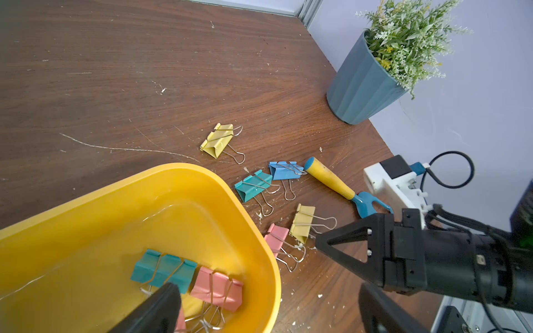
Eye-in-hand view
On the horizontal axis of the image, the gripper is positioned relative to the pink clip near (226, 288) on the right.
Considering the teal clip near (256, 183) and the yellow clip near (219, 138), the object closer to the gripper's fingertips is the teal clip.
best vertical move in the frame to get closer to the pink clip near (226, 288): down
